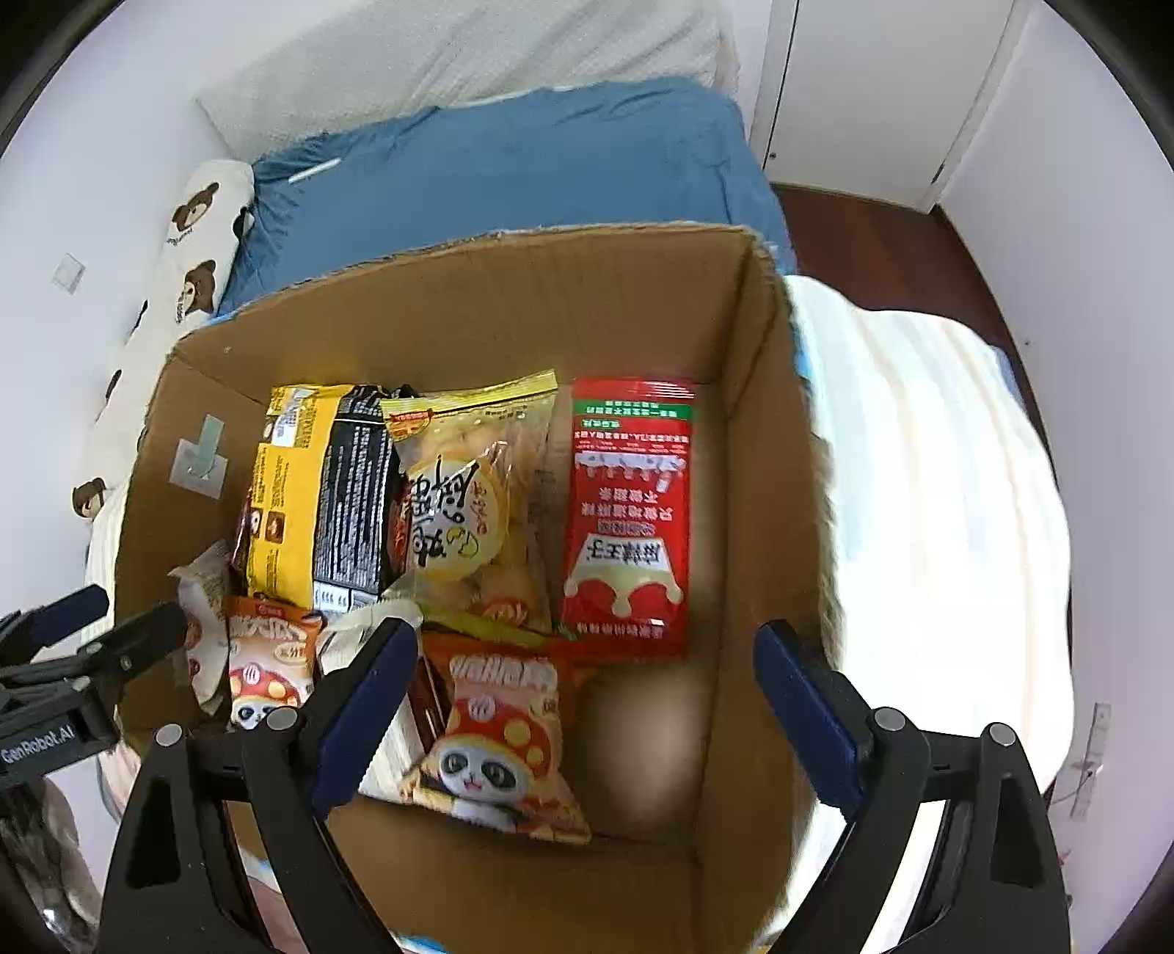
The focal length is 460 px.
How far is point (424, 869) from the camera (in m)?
0.13
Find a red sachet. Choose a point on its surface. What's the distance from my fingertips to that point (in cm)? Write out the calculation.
Where the fingertips would meet: at (584, 623), depth ≈ 12.9 cm
Red sachet: at (630, 514), depth ≈ 19.7 cm
Forward = object depth - fingertip depth = 19.7 - 12.9 = 6.8 cm
Right of the fingertips ≈ 2.0 cm
Down from the fingertips ≈ -2.9 cm
Distance = √(forward² + right² + down²) = √(6.8² + 2.0² + (-2.9)²) = 7.7 cm
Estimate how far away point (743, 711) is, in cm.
14.4
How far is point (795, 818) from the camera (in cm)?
8.4
